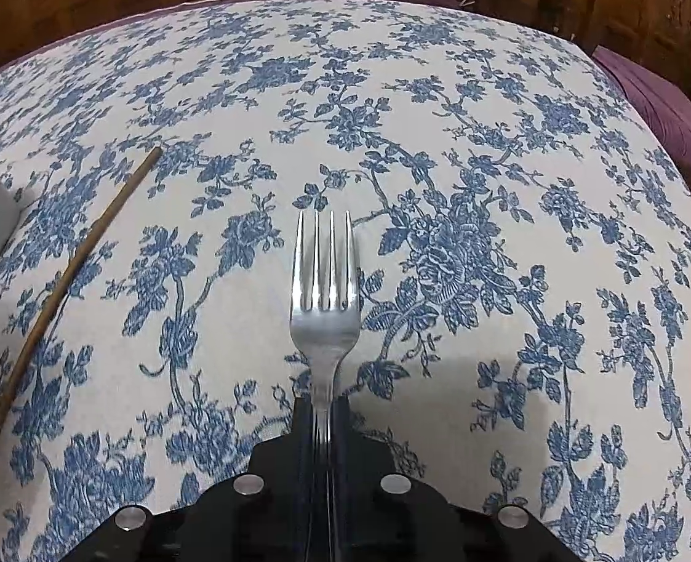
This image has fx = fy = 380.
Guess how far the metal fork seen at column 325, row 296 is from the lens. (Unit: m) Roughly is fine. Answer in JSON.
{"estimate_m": 0.14}
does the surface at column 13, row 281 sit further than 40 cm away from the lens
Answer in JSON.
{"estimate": false}
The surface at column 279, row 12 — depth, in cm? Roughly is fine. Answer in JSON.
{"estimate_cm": 38}
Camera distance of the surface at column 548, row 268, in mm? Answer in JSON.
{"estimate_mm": 166}
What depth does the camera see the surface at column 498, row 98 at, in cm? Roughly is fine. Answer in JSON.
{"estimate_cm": 26}
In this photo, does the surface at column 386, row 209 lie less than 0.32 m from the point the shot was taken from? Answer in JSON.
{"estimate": true}
